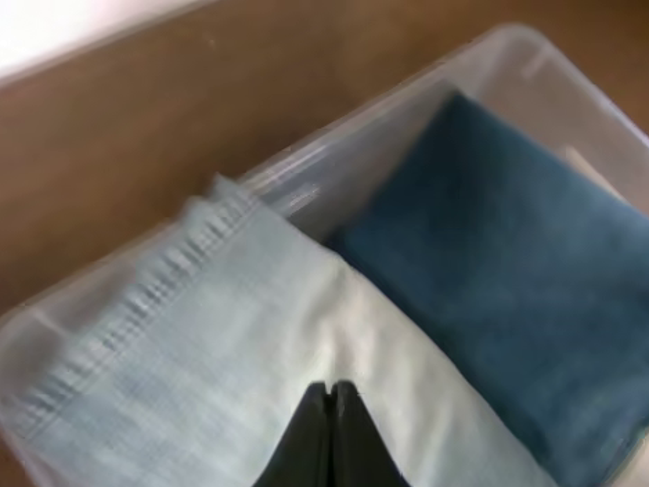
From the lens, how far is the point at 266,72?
1.442 ft

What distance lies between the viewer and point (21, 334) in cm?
19.8

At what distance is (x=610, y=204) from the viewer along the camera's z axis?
0.900 ft

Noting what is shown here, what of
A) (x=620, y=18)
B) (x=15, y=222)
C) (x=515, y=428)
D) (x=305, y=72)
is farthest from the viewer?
(x=620, y=18)

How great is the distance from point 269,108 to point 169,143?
0.318 feet

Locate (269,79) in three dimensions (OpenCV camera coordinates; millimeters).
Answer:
(-53, -159, 437)

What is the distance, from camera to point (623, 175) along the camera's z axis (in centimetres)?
47.8

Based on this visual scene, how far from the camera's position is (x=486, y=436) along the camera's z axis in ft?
0.689

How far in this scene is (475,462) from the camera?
0.203 m

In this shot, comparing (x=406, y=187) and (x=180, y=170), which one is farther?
(x=180, y=170)

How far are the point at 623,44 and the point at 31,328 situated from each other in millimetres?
695

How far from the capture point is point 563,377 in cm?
24.9

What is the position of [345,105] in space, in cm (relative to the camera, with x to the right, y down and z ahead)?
(2.1, -13.5, 44.2)

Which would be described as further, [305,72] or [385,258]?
[305,72]

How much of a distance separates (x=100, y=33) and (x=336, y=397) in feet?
1.483

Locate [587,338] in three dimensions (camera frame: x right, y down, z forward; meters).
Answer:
(0.151, 0.055, 0.253)

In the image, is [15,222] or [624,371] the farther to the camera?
[15,222]

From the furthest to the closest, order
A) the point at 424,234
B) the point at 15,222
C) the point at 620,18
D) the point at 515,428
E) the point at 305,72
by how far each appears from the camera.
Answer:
the point at 620,18 > the point at 305,72 > the point at 15,222 > the point at 424,234 > the point at 515,428

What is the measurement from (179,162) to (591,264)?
0.320 meters

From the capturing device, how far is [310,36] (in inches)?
18.46

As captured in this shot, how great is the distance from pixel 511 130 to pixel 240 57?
0.909 ft

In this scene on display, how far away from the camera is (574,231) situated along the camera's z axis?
270mm

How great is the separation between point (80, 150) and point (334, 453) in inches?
15.11
